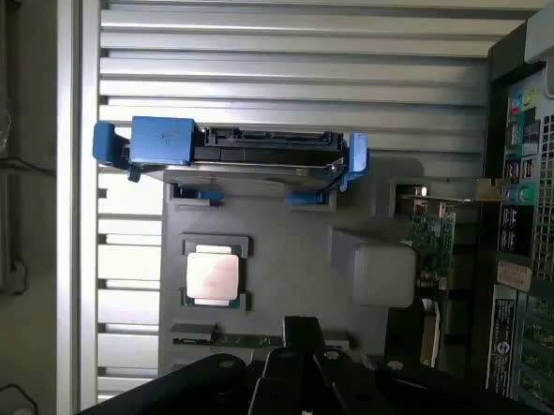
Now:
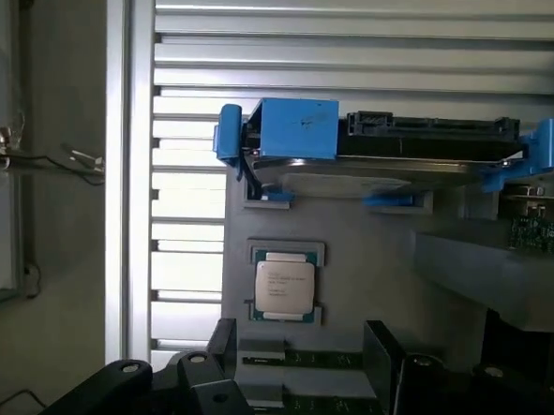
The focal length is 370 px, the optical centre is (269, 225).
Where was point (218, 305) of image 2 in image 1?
[158, 293]
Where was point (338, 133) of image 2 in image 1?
[192, 144]
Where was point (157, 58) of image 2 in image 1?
[102, 71]
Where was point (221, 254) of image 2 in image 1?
[160, 247]
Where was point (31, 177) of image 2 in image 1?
[18, 177]
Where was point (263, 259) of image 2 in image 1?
[194, 250]
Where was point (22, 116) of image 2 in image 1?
[8, 117]
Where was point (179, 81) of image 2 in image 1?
[122, 91]
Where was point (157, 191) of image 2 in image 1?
[104, 190]
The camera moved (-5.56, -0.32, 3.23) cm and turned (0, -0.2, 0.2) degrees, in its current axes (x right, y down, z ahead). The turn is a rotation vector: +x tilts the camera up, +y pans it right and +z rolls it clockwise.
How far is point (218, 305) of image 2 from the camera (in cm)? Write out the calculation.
In image 1: (158, 293)
Lens distortion: small
With the camera's turn undone = (158, 293) rotated by (0, 0.2, -0.2) degrees = (160, 293)
Parallax in x = 160 - 218 = -58 px
Pixels from centre = 160 - 269 = -109 px
Depth = (focal length * move right - pixels from centre * move ahead) / parallax = (370 * (-5.56) - (-109) * 3.23) / (-58) = (-2057.2 - (-352.07)) / (-58) = -1705.13 / (-58) = 29.4 cm
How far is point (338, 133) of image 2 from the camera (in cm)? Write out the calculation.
In image 1: (192, 144)
Lens distortion: small
With the camera's turn undone = (192, 144) rotated by (0, 0.2, -0.2) degrees = (193, 144)
Parallax in x = 193 - 338 = -145 px
Pixels from centre = 193 - 269 = -76 px
Depth = (focal length * move right - pixels from centre * move ahead) / parallax = (370 * (-5.56) - (-76) * 3.23) / (-145) = (-2057.2 - (-245.48)) / (-145) = -1811.72 / (-145) = 12.5 cm
